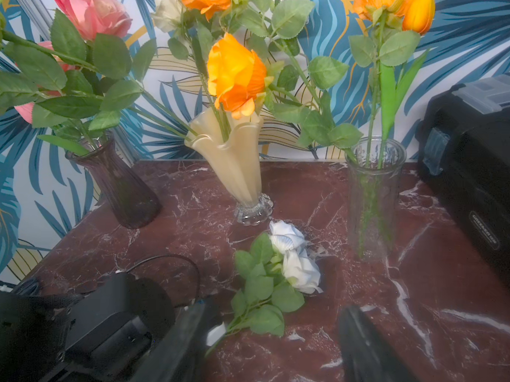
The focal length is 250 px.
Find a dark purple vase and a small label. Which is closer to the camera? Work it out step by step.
Dark purple vase: pixel (133, 201), depth ≈ 60.2 cm
Small label: pixel (475, 218), depth ≈ 39.5 cm
Compare the depths: 39.5 < 60.2
Closer: small label
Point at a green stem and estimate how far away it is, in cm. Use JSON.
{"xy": [8, 35], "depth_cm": 23.8}
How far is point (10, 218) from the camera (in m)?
0.611
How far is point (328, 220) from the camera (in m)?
0.524
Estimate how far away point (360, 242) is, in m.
0.423
